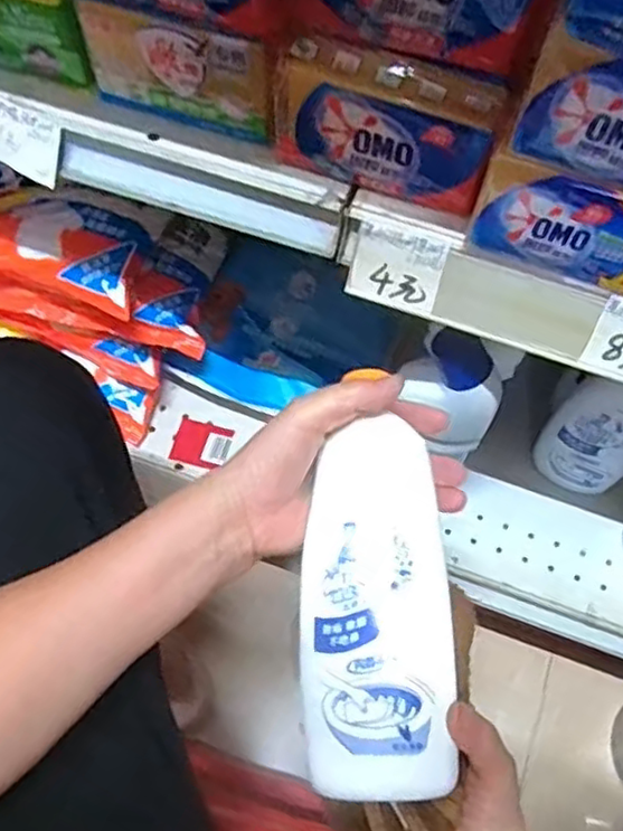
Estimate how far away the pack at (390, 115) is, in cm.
38.3
